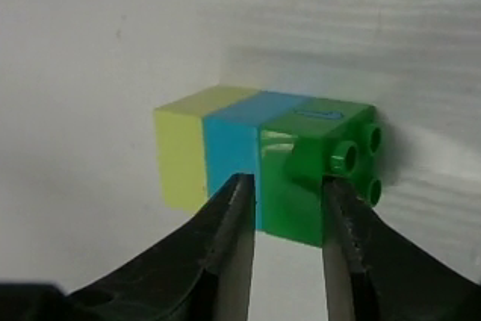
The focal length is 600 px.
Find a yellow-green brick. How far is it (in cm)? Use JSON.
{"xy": [179, 121], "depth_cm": 17.5}
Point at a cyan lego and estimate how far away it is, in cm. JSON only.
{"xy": [233, 153], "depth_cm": 16.5}
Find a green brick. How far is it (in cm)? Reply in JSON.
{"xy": [307, 146], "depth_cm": 15.2}
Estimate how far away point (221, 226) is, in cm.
10.9
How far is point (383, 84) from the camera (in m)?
0.171
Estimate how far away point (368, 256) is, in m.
0.092
